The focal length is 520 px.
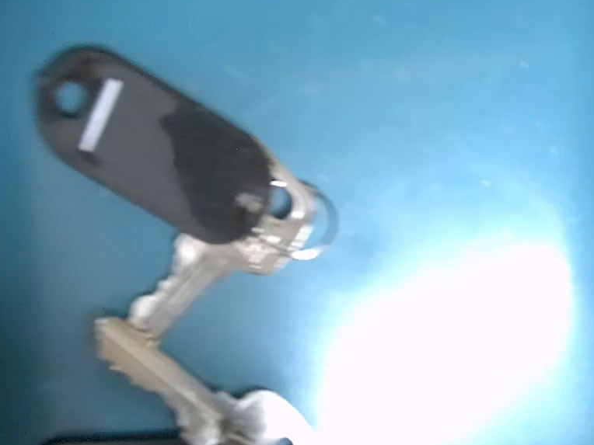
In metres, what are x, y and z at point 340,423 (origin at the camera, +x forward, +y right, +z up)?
(0.119, 0.009, -0.043)

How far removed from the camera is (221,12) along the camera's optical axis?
10.7cm

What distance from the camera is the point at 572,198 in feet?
0.402

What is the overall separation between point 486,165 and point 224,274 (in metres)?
0.061

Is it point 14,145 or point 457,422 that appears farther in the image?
point 457,422

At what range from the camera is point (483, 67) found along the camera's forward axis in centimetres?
11.6

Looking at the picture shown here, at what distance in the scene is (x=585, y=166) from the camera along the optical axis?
0.122m

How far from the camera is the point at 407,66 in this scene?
11.4cm

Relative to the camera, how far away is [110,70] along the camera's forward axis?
0.339 feet

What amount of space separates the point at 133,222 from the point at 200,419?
0.042 meters

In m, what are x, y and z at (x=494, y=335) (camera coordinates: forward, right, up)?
(0.123, 0.045, -0.025)

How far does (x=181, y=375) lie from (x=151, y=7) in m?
0.072

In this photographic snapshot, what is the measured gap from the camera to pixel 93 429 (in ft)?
0.364

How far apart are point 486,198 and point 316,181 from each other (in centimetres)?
3.8

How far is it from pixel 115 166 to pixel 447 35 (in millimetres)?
74

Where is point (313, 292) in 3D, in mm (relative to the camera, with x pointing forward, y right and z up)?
(115, 3, -15)

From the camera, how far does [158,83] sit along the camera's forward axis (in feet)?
0.344

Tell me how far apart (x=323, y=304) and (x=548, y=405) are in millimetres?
59

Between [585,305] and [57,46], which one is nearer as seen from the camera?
[57,46]

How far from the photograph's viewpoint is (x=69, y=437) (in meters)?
0.110
